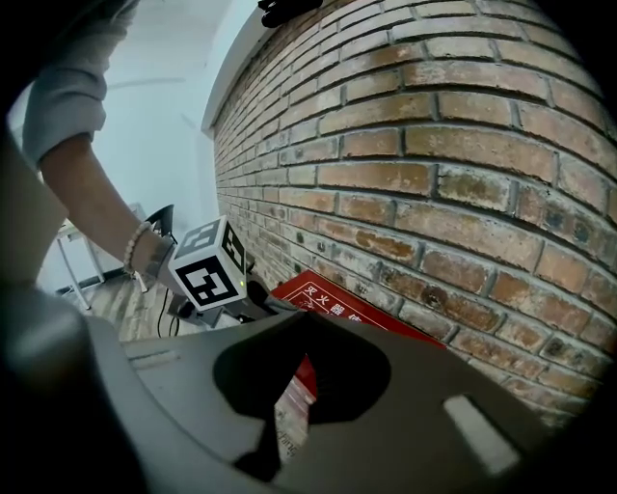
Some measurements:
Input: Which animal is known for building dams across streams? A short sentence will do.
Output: Beavers are known for building dams across streams.
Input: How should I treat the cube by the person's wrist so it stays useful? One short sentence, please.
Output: Hold it gently and keep its printed faces clean and uncovered.
Input: What's the depth to the spot at pixel (280, 183)? Answer in millimeters.
Output: It's 455 millimeters away.
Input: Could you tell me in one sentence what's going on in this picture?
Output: A wide-angle view over a dark gripper shows a person's arm reaching down near a marker-covered cube, with a red object with white lettering lying against a brick wall.
Input: How far away from the viewer does the box at pixel (333, 303) sit? Answer in millimeters.
Output: 289 millimeters or so.
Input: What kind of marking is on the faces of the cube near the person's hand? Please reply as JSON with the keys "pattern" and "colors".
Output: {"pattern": "blocky square marker, like a fiducial tag", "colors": ["black", "white"]}
